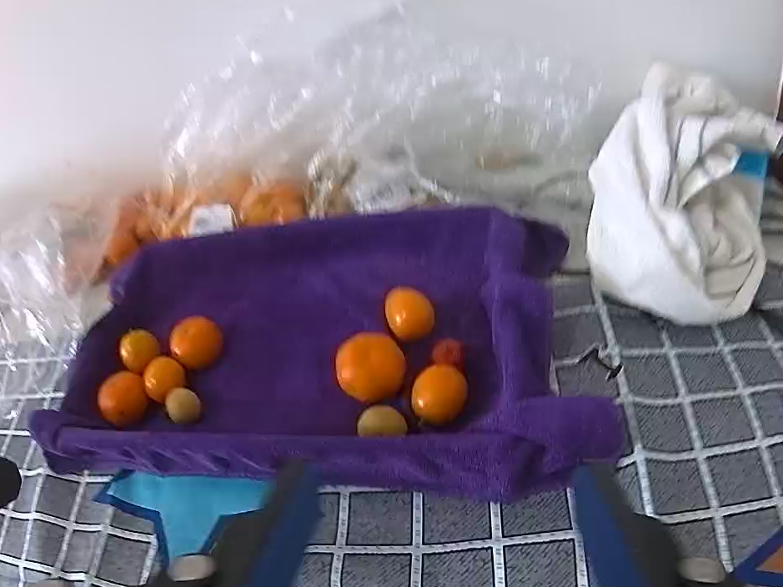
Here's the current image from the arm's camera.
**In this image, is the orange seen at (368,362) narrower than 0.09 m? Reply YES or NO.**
YES

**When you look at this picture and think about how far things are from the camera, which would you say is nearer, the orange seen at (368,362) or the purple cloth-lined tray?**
Pretty sure it's the orange.

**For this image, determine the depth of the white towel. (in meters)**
Approximately 0.304 m.

